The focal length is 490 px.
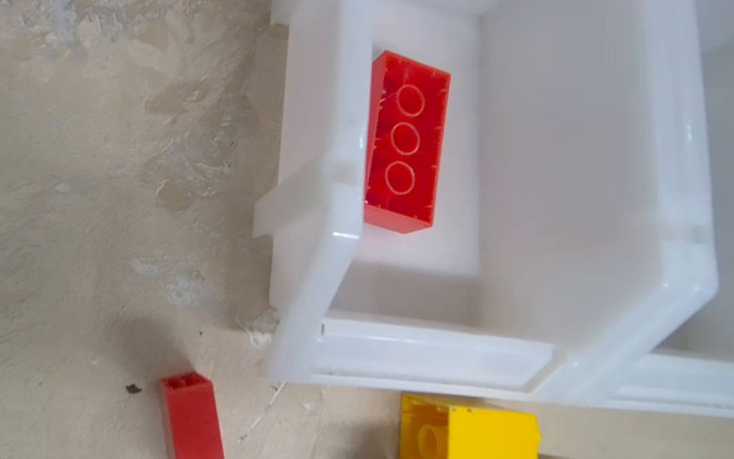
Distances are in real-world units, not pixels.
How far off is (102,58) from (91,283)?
0.284ft

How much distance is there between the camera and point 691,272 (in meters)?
0.19

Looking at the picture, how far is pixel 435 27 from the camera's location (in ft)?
0.84

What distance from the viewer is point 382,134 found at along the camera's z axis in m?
0.21

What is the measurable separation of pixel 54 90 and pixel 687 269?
22.6 centimetres

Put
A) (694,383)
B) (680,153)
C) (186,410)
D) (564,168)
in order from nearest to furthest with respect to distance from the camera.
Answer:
(186,410) < (680,153) < (564,168) < (694,383)

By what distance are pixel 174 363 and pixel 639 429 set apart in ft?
0.74

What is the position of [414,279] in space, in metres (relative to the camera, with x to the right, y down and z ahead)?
(0.018, 0.020, 0.231)

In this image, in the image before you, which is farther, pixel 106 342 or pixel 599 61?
pixel 599 61

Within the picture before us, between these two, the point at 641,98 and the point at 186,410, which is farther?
the point at 641,98

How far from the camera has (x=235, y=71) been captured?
0.683ft

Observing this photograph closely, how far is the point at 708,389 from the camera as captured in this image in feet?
0.79

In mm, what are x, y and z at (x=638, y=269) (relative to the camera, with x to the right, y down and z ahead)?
(82, 12, 188)

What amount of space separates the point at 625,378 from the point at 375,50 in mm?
160

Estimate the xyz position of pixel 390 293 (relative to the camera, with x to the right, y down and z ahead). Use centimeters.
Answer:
(0.7, 2.6, 22.3)

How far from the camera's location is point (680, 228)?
0.19 metres

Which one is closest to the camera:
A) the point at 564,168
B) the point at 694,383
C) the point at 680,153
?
the point at 680,153

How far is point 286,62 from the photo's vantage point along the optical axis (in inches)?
8.64

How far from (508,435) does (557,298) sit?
5.1 cm

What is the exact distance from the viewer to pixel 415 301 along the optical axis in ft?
0.75

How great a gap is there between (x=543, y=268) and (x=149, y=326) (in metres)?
0.15

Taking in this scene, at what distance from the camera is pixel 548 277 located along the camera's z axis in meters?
0.21

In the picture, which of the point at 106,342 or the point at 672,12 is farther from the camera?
the point at 672,12
